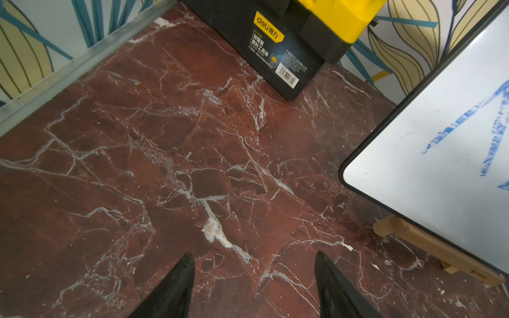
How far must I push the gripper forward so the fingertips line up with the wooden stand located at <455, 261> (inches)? About 4.0 inches.
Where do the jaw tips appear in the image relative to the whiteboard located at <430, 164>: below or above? In the image, the jaw tips are below the whiteboard located at <430, 164>.
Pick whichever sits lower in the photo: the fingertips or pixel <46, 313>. In the photo, pixel <46, 313> appears lower than the fingertips.
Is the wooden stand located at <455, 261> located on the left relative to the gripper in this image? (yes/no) no
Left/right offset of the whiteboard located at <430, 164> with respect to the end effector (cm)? It comes to 20.4 centimeters right.
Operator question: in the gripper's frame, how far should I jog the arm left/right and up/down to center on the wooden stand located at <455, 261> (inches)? The gripper should go 11.3 inches right and 5.9 inches down.
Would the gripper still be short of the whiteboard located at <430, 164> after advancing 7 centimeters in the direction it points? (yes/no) yes
